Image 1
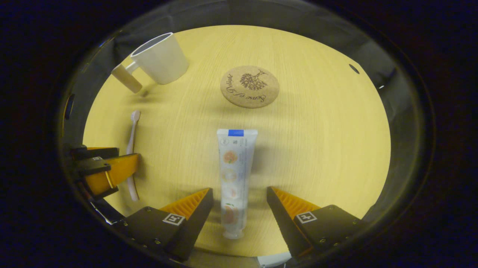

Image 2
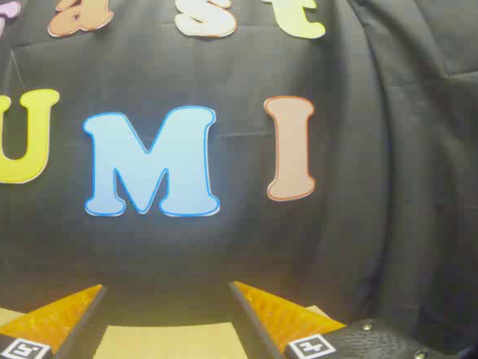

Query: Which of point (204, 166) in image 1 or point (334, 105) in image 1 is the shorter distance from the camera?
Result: point (204, 166) in image 1
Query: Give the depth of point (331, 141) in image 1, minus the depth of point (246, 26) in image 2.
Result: -49.3 cm
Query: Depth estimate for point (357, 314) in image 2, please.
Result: 75.8 cm
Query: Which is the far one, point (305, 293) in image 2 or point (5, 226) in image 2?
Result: point (305, 293) in image 2
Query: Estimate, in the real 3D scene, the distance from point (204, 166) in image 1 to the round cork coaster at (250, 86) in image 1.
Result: 14.3 cm
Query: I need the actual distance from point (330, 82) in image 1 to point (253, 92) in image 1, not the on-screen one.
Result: 19.0 cm
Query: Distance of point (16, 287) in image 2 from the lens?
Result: 48.6 cm
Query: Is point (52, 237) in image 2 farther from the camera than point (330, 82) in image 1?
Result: yes
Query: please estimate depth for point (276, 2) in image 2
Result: 66.9 cm
